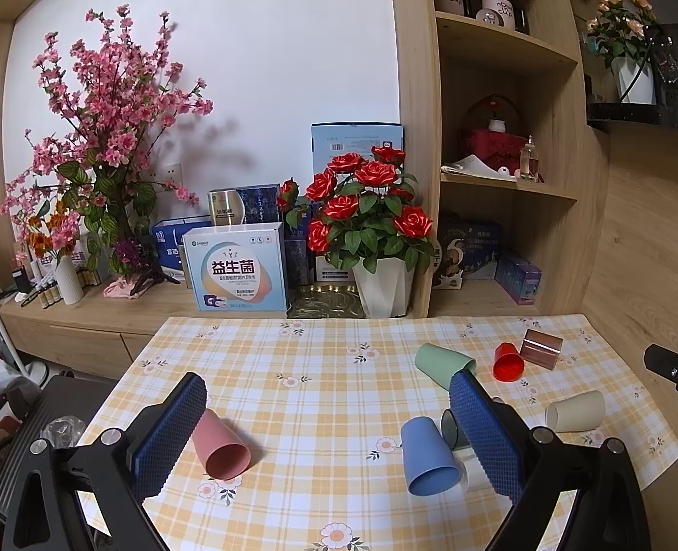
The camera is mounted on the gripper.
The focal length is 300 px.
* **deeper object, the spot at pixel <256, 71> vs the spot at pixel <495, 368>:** The spot at pixel <256, 71>
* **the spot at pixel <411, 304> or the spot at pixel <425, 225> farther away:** The spot at pixel <411, 304>
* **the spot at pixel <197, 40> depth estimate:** 75.0 cm
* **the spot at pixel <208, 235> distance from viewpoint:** 75.3 cm
